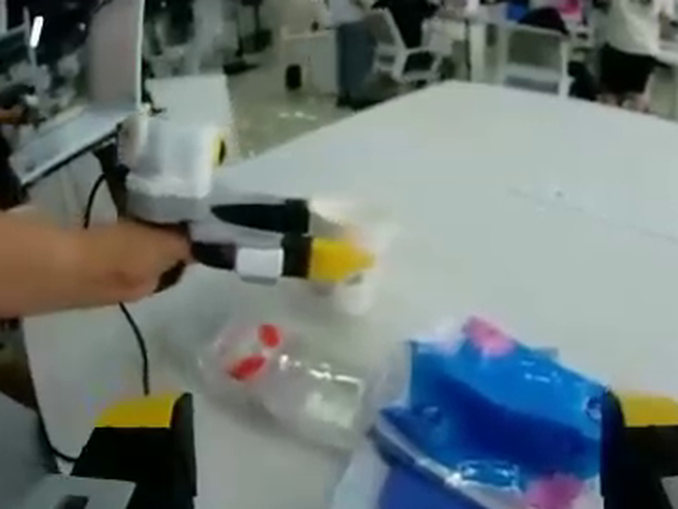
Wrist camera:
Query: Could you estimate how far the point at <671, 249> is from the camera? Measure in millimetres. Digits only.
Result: 322
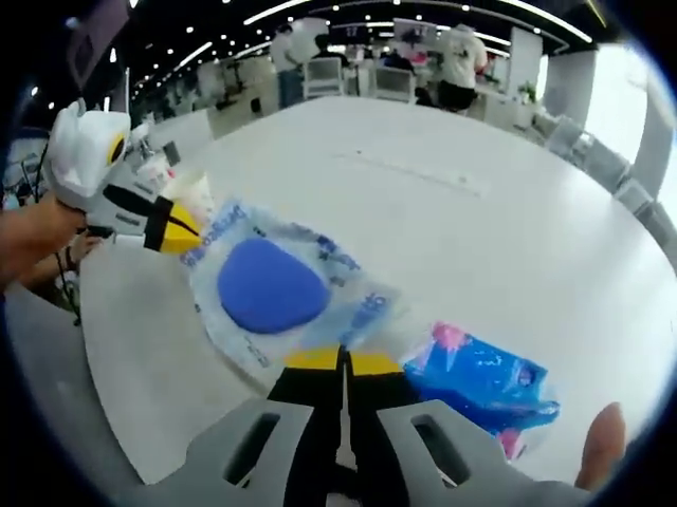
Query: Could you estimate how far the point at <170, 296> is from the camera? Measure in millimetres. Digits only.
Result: 206
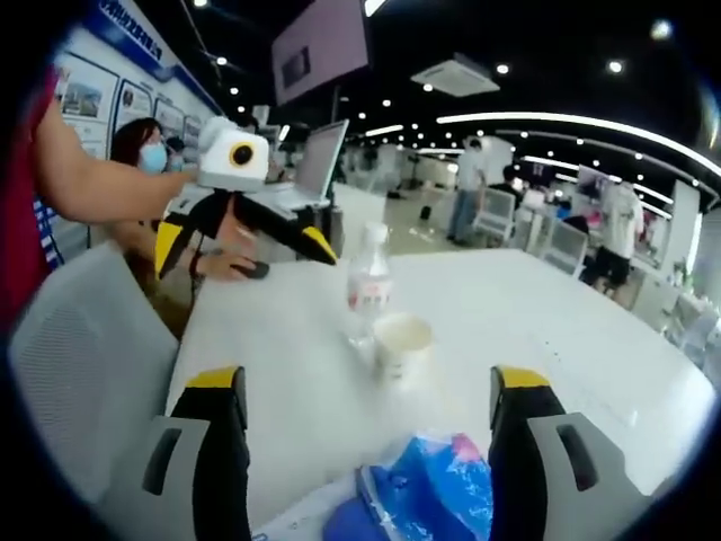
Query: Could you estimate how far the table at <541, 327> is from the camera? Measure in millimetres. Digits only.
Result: 398
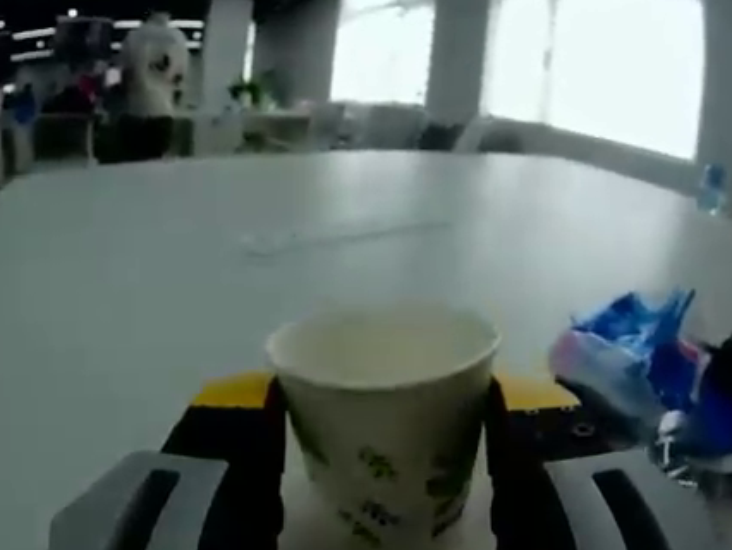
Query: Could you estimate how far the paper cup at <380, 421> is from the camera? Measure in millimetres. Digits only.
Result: 84
